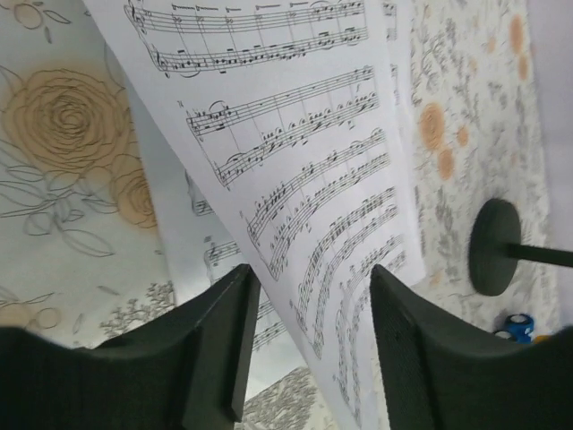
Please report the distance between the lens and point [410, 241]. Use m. The camera is 0.311 m from point [410, 241].
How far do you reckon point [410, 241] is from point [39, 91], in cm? Somewhere around 26.1 cm.
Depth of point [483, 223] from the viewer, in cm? It's roughly 38.2 cm from the lens.
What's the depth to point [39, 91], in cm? Somewhere near 15.0 cm.
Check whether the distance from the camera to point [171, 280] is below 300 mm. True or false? True.
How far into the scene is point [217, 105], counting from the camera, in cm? It's about 19.4 cm away.
